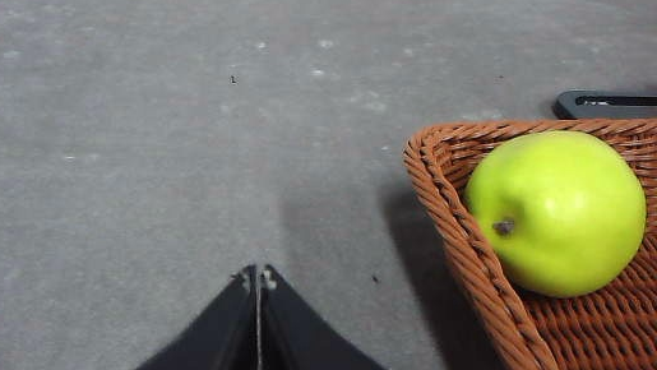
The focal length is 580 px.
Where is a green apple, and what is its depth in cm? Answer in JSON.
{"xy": [556, 202], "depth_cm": 23.2}
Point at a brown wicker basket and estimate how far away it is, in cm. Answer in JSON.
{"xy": [587, 346], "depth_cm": 24.4}
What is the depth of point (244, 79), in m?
0.507
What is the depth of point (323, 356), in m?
0.088
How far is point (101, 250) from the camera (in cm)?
31.8
